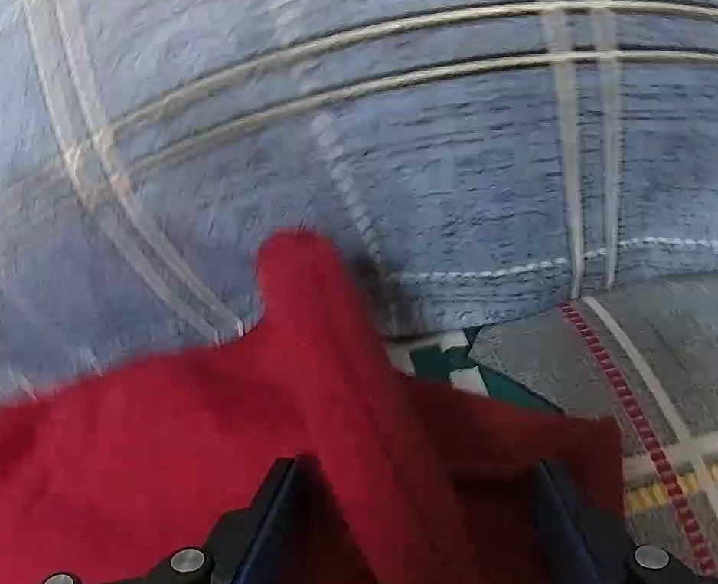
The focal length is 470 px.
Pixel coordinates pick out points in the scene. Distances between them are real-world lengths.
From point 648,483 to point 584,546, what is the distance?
0.194 ft

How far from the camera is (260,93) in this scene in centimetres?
12.7

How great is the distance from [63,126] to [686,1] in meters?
0.200

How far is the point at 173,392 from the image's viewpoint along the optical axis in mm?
151

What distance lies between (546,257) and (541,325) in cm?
2.6

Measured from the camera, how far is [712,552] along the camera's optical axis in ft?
0.281

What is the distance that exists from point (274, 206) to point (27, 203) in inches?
3.96

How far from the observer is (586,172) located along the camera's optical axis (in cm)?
13.3

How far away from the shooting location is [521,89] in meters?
0.120

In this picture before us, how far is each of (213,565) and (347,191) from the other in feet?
0.362

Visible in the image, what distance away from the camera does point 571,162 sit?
0.432 feet

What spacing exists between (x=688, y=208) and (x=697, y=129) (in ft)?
0.101

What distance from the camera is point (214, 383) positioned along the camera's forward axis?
0.149 metres

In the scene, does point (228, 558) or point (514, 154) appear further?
point (514, 154)

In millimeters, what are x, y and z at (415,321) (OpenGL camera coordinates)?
(21, -11, -177)

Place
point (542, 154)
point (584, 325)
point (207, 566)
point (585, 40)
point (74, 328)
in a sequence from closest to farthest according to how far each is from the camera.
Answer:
point (207, 566), point (585, 40), point (542, 154), point (584, 325), point (74, 328)

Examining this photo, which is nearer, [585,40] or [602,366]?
[585,40]

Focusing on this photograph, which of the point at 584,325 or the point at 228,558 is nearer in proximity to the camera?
the point at 228,558

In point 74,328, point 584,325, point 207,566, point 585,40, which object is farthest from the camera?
point 74,328

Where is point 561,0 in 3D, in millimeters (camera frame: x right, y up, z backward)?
(52, 83, -104)

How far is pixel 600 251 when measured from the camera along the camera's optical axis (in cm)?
15.1

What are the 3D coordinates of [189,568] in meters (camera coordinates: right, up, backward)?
(-0.031, -0.047, -0.068)

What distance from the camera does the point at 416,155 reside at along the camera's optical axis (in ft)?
0.444
